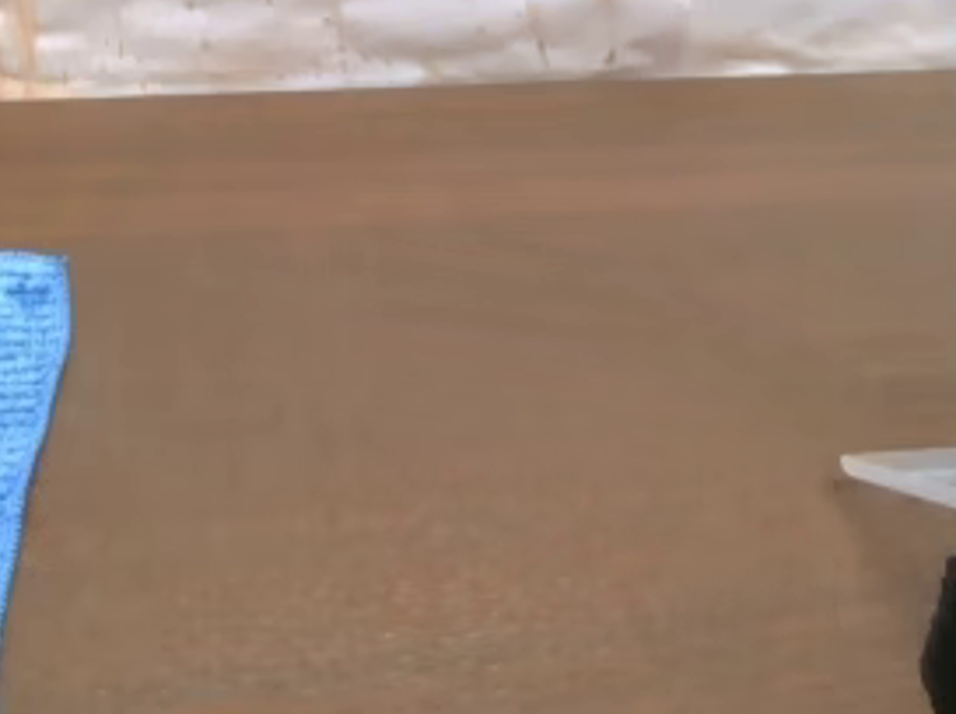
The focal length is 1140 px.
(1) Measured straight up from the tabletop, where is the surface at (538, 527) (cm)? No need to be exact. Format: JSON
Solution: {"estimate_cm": 0}
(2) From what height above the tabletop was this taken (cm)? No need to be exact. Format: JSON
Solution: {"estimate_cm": 25}
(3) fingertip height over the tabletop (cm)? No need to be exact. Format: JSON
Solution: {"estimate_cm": 17}
